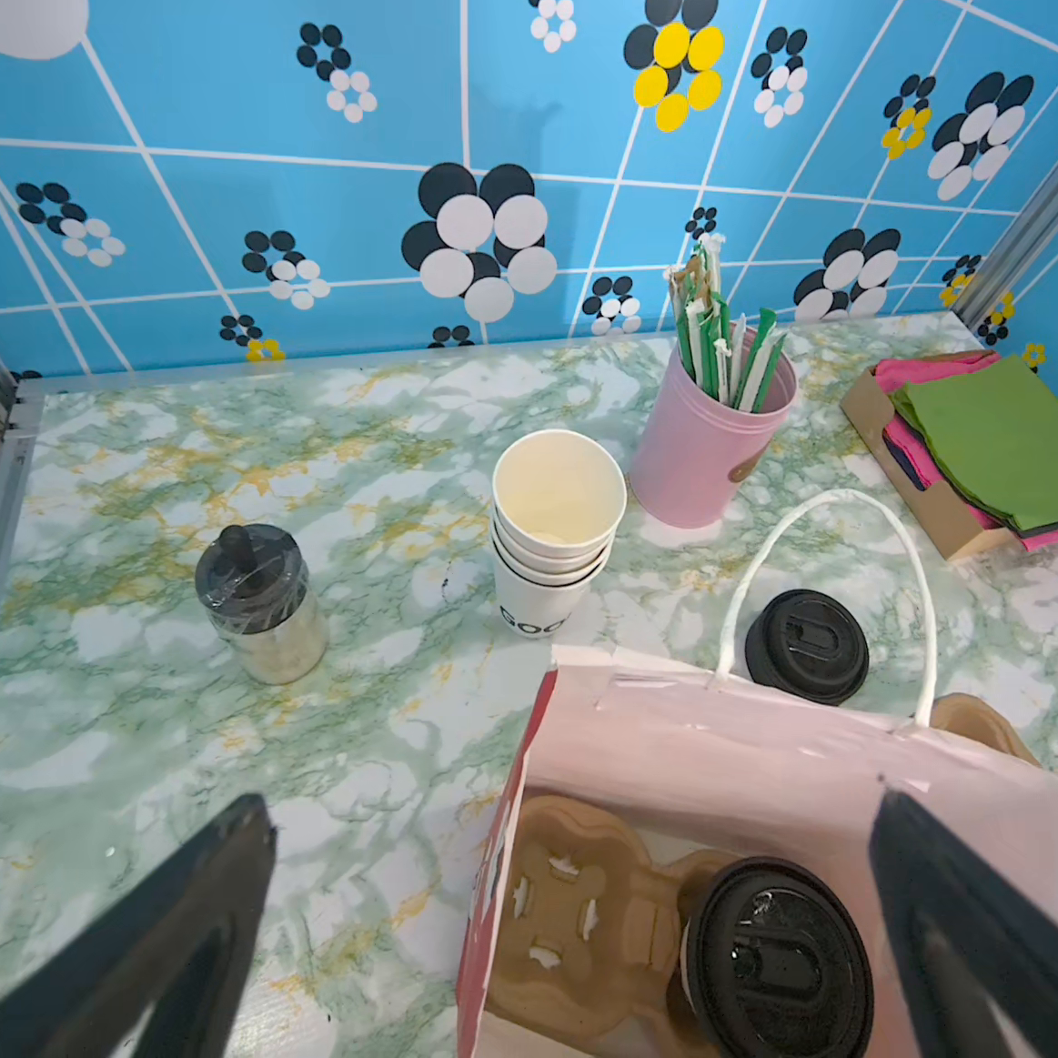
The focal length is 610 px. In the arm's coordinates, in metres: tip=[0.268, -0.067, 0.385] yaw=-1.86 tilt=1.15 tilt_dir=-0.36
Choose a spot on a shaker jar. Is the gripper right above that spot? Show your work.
Shaker jar: at (256, 590)
Going straight down, the gripper lands at: (482, 934)
Error right in the image ≈ -0.147 m
Error up in the image ≈ 0.166 m
Image right, in the arm's axes = (cos(yaw), sin(yaw)) = (cos(-1.86), sin(-1.86)) = (-0.285, -0.958)
Image up, in the arm's axes = (-sin(yaw), cos(yaw)) = (0.958, -0.285)
Move = error right × image right + error up × image up = -0.147 × (-0.285, -0.958) + 0.166 × (0.958, -0.285) = (0.201, 0.094) m
Target = tip + move = (0.268, -0.067) + (0.201, 0.094) = (0.469, 0.027) m
Length of the move = √(0.201² + 0.094²) = 0.222 m
Lined up (within 0.02 m)? 0.222 ≥ 0.02, so no
